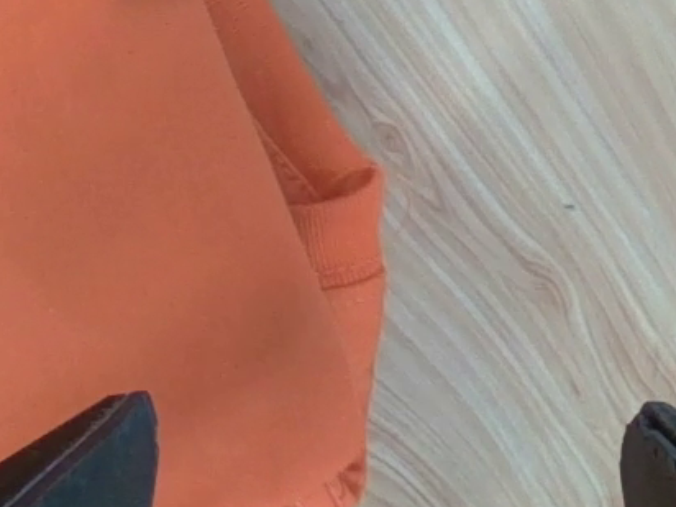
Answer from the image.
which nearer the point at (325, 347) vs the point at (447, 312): The point at (325, 347).
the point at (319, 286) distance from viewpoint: 20.8cm.
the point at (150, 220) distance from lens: 19.1cm.
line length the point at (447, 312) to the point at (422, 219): 2.6cm.
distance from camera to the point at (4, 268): 18.2cm.
